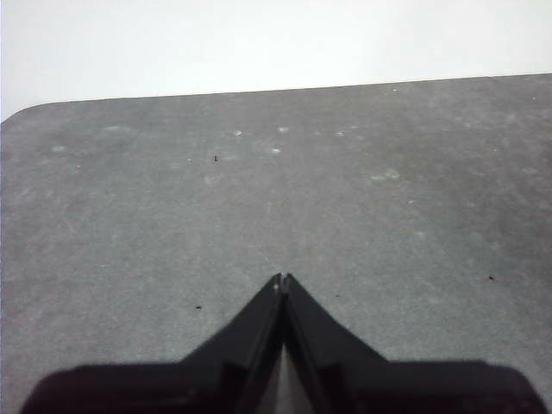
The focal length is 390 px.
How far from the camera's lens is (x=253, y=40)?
672mm

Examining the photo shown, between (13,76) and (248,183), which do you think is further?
(13,76)

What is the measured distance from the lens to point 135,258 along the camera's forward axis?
33.0 cm

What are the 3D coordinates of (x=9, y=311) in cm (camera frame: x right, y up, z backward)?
(-19.7, -7.5, -28.3)

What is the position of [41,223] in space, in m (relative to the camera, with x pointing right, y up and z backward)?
(-0.230, -0.015, -0.376)

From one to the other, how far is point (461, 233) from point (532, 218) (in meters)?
0.075

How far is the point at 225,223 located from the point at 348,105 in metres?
0.365

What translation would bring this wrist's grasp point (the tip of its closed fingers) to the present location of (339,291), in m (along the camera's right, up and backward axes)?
(0.042, -0.035, -0.159)

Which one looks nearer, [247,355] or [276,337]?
[247,355]

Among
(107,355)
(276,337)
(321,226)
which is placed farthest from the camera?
(321,226)

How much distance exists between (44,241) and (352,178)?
0.310 meters

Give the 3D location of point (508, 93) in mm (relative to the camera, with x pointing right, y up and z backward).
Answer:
(383, 194, -667)

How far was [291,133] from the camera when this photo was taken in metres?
0.552

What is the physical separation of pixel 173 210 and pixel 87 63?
0.427m

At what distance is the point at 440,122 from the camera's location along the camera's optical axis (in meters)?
0.568

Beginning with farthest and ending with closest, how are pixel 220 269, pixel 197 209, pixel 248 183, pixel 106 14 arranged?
pixel 106 14
pixel 248 183
pixel 197 209
pixel 220 269

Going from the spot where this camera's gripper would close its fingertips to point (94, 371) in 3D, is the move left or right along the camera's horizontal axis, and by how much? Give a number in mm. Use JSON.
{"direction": "left", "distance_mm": 27}

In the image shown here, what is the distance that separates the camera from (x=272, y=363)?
0.106 m

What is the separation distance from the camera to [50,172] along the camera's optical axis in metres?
0.467

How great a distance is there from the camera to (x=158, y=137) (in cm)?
54.9

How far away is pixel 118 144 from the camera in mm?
532

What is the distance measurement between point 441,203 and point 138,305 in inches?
11.42

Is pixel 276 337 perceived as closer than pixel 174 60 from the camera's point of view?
Yes

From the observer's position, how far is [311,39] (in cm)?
68.0

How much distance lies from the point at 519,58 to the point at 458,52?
0.413ft

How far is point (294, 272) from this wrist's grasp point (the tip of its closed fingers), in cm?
17.9

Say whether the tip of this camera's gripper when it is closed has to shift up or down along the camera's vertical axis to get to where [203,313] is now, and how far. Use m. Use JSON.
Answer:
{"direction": "down", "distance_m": 0.048}
